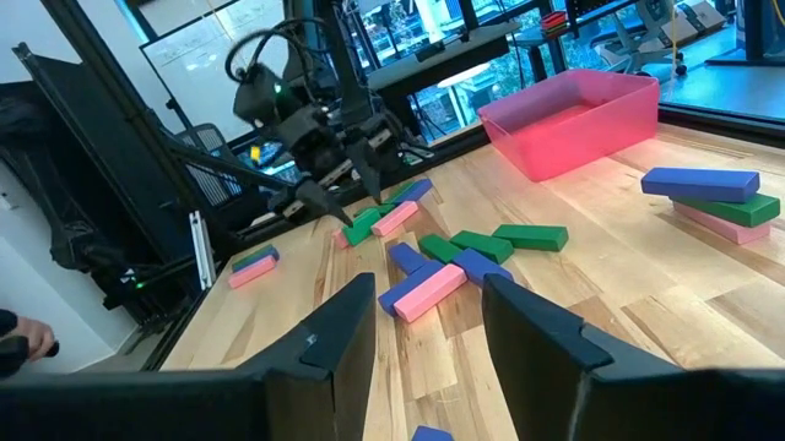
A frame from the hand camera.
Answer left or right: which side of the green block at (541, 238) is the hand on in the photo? left
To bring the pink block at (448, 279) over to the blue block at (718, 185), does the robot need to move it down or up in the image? up
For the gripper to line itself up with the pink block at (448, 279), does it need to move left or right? right
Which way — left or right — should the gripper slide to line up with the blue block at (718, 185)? right
